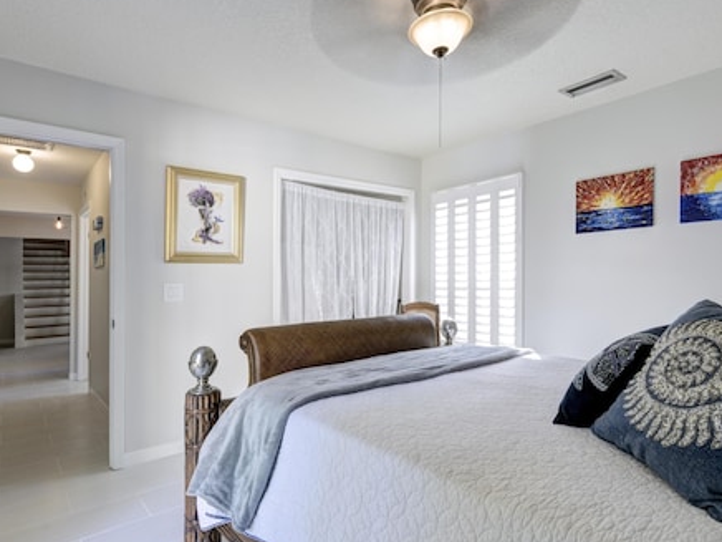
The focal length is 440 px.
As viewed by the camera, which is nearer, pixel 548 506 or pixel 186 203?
pixel 548 506

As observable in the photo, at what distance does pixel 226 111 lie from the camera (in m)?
3.28

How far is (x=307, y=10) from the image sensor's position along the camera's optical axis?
2032mm

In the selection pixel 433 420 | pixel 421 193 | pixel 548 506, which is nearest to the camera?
pixel 548 506

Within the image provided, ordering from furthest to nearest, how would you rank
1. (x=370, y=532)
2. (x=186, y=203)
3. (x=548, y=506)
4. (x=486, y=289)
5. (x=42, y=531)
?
(x=486, y=289) > (x=186, y=203) > (x=42, y=531) > (x=370, y=532) > (x=548, y=506)

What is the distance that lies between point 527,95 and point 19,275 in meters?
9.16

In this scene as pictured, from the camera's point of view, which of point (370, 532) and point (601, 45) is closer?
point (370, 532)

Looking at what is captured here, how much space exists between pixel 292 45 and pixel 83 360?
4.63 meters

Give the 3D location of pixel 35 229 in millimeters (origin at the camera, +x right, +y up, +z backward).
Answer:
(-5567, 708, -7224)

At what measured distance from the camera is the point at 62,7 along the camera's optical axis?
199 cm

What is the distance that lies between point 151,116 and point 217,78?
0.62 m

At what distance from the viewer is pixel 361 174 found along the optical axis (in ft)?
13.7

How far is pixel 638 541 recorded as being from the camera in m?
0.73

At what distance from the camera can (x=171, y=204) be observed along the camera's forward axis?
3.02m

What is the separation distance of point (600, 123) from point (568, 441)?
9.28 feet

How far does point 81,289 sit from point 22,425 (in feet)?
6.47

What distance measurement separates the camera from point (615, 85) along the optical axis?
2.87m

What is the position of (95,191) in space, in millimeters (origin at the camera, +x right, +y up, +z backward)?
(-2770, 826, -4427)

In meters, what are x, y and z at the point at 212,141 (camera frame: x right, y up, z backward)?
(-1.12, 0.97, -3.25)

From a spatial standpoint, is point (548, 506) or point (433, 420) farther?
point (433, 420)

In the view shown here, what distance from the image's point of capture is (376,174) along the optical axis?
14.0 feet

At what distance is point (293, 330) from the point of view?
6.54 feet

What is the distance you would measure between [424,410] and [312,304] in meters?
2.63
